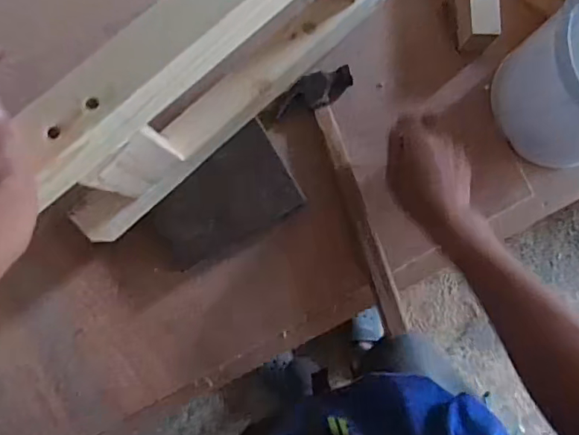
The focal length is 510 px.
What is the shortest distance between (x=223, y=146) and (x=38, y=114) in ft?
0.921

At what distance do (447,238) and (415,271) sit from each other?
0.447 feet

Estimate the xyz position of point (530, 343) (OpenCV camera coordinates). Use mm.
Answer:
(202, 105, 414)

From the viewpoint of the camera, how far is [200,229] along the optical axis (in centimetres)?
62.6

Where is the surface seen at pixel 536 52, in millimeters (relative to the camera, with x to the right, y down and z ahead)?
(254, -169, 488)

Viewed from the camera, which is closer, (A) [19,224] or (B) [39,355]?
(A) [19,224]

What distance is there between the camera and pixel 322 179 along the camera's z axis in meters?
0.616

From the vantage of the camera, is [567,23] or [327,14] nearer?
[567,23]

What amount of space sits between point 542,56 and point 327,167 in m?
0.267

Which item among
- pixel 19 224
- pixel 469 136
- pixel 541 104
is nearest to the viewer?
pixel 19 224

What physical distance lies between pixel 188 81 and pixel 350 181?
11.02 inches

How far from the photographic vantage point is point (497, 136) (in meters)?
0.628

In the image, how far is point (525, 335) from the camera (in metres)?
0.417

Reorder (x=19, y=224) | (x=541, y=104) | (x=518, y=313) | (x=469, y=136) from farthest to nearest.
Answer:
(x=469, y=136), (x=541, y=104), (x=518, y=313), (x=19, y=224)

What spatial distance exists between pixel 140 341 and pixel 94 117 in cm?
35.5

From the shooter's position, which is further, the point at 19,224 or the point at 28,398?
the point at 28,398

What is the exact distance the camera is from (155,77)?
1.117 ft

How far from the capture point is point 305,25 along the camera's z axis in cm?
54.1

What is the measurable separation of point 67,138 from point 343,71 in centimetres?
35.8

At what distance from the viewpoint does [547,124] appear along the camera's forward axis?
1.742ft

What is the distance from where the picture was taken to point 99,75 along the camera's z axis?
1.085 feet

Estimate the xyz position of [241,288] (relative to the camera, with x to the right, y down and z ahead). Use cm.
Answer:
(-5.5, 8.5, 63.7)

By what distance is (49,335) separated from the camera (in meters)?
0.621
